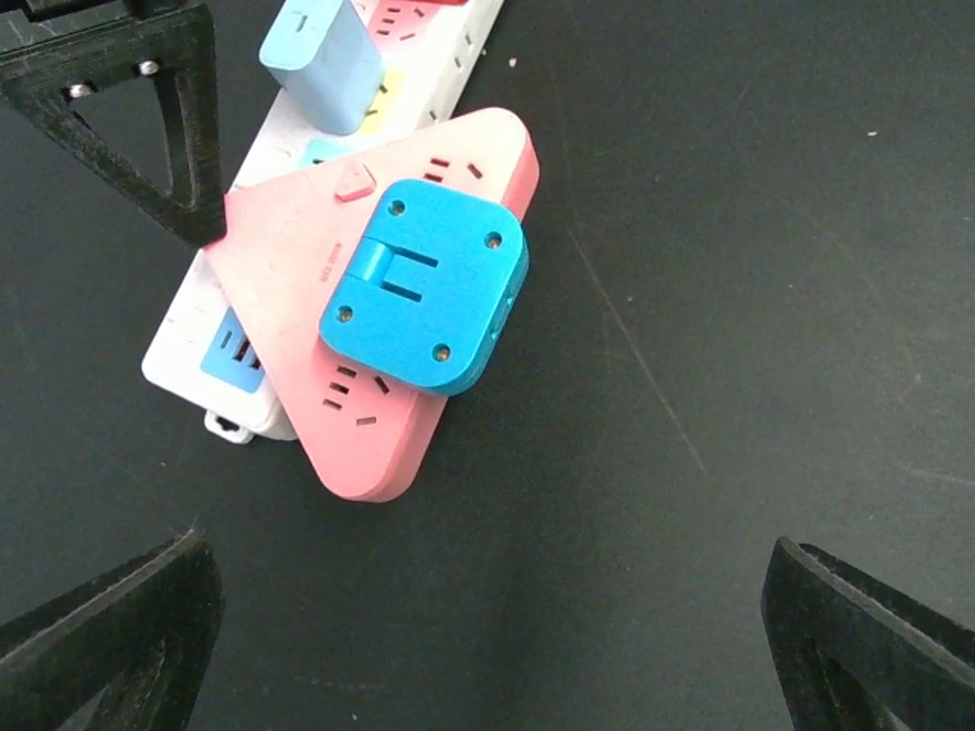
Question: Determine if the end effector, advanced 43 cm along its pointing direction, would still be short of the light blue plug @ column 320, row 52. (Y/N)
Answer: N

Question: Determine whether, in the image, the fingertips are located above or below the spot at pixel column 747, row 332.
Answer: Below

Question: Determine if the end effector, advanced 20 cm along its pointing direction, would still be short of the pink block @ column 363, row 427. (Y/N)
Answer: N

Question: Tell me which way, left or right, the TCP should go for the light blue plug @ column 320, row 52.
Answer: Left

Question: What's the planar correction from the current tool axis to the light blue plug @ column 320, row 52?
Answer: Left 6.8 cm, up 8.3 cm

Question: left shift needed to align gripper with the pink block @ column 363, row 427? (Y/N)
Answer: Y

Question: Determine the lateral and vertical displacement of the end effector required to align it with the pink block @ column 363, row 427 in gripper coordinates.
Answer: Left 4.3 cm, down 3.1 cm

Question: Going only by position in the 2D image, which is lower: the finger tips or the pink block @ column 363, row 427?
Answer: The finger tips

